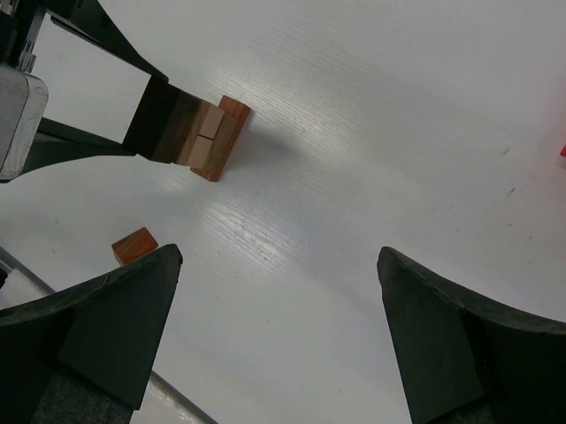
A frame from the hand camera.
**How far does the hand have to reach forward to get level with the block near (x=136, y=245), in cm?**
14.3 cm

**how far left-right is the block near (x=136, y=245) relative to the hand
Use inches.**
Left 6.8 in

